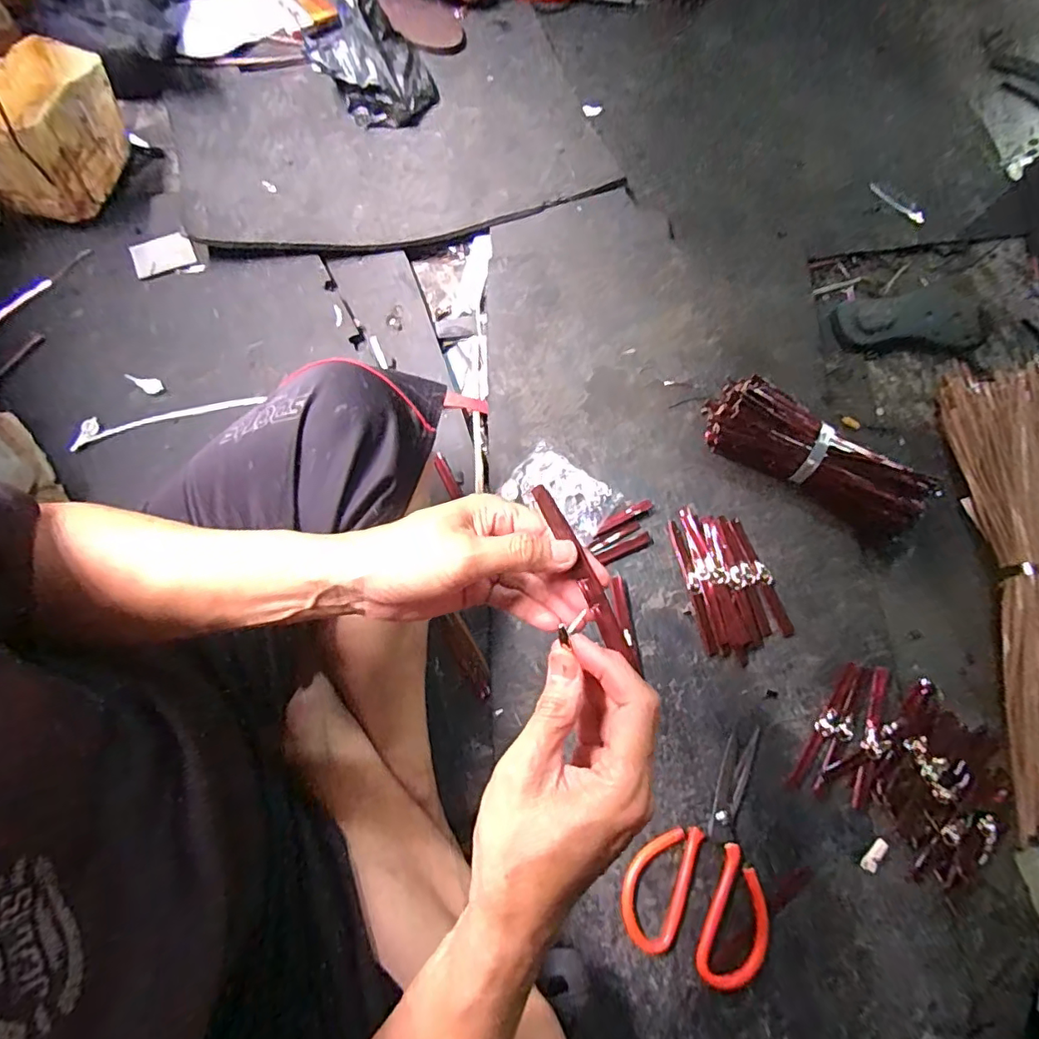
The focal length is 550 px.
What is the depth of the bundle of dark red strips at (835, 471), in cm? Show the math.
Edge pixels: (709, 400), (915, 522)
Real size ≈ 28.2 cm
Size in the image = √((915 - 709)² + (522 - 400)²) = 239 px
Depth = focal length × real size / size in the image = 550 × 28.2 / 239 = 64.9 cm
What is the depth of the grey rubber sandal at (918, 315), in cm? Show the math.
Edge pixels: (828, 318), (990, 320)
Real size ≈ 23.0 cm
Size in the image = √((990 - 828)² + (320 - 318)²) = 162 px
Depth = focal length × real size / size in the image = 550 × 23.0 / 162 = 78.1 cm
